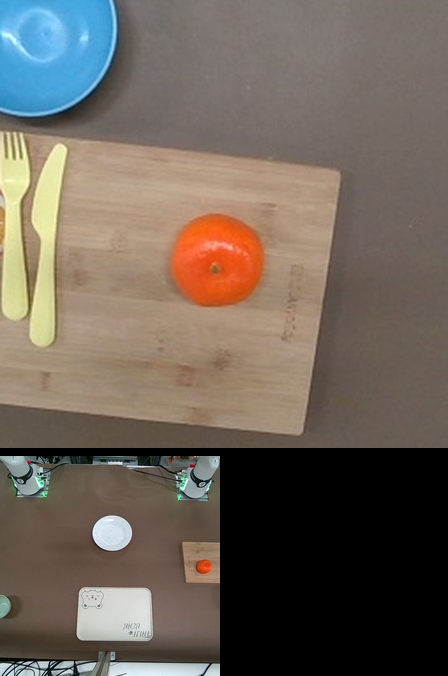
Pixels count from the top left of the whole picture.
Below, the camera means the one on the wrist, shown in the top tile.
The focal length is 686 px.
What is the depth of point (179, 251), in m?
0.535
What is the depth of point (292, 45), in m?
0.569
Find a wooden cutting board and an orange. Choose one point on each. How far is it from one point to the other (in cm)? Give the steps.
Wooden cutting board: at (142, 357), depth ≈ 59.7 cm
Orange: at (218, 262), depth ≈ 52.5 cm
Gap across the image ≈ 10.8 cm
Depth gap = 59.7 − 52.5 = 7.2 cm
Straight-line distance = √(gap across the image² + depth gap²) = √(10.8² + 7.2²) = 13.0 cm
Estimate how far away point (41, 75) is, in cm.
55.5
